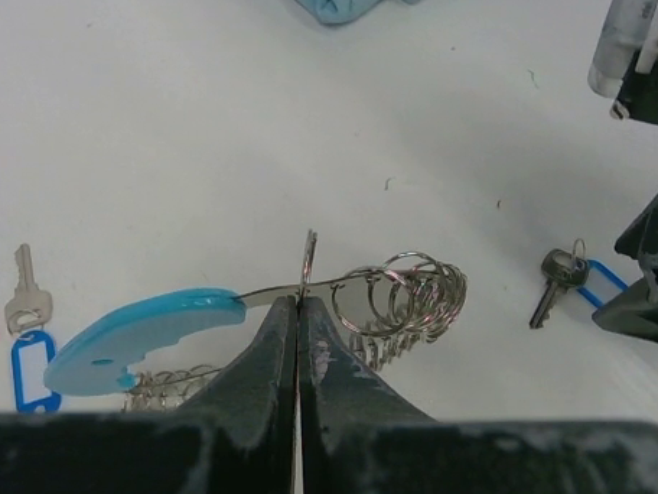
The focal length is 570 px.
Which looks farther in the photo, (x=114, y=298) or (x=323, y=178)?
(x=323, y=178)

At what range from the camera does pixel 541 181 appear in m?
0.346

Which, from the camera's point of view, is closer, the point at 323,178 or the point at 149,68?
the point at 323,178

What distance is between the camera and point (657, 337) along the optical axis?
25.3cm

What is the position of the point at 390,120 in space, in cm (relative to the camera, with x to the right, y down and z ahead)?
(3.9, -8.1, 36.3)

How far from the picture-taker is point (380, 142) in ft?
1.165

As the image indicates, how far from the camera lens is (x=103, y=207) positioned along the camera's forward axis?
328mm

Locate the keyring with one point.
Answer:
[35, 370]

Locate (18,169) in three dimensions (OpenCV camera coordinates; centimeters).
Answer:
(-19.2, -4.8, 33.8)

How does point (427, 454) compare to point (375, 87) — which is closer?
point (427, 454)

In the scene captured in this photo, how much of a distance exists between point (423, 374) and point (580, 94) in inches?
8.80

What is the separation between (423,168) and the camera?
0.347m

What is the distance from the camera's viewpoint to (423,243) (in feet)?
1.063

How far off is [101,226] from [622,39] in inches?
10.91

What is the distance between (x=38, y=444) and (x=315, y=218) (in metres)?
0.298

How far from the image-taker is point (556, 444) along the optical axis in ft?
0.109

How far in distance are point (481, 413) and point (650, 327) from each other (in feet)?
0.284

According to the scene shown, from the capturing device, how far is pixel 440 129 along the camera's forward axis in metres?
0.361
